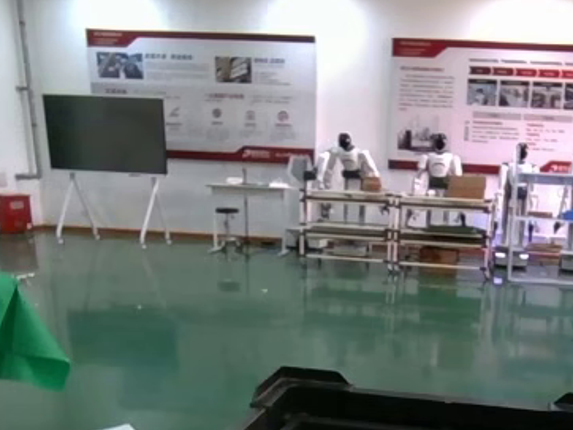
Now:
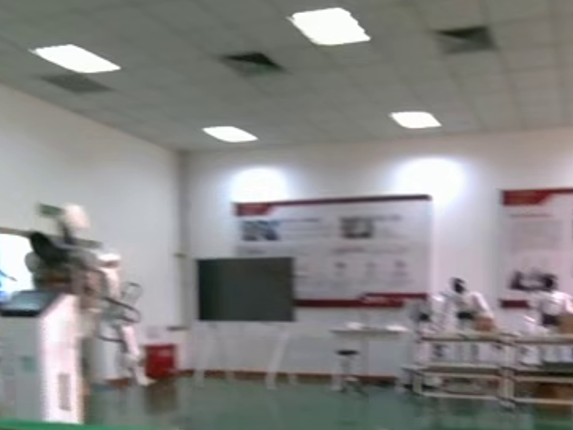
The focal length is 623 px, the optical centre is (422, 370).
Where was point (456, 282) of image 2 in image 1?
[342, 137]
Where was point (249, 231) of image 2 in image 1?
[106, 65]
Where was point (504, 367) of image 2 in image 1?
[390, 229]
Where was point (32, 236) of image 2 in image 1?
out of view
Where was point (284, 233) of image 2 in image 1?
[148, 70]
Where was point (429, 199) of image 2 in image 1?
[315, 42]
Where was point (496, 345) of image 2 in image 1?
[382, 206]
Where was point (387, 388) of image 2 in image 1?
[270, 249]
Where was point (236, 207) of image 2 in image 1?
[89, 35]
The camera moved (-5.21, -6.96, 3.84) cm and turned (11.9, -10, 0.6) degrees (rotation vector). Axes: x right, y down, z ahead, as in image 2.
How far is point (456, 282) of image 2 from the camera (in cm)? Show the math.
Match in image 1: (342, 137)
Lens distortion: small
With the camera's turn undone = (342, 137) rotated by (-11.9, 10, -0.6) degrees = (451, 277)
Shift in x = 451 - 456 = -5 px, too small to triangulate
Depth by eye: about 764.9 cm
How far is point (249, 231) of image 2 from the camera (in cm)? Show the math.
Match in image 1: (106, 65)
Lens distortion: small
With the camera's turn undone = (106, 65) rotated by (-11.9, 10, -0.6) degrees = (248, 229)
Shift in y = 229 - 231 = -2 px, too small to triangulate
Depth by eye: about 872.2 cm
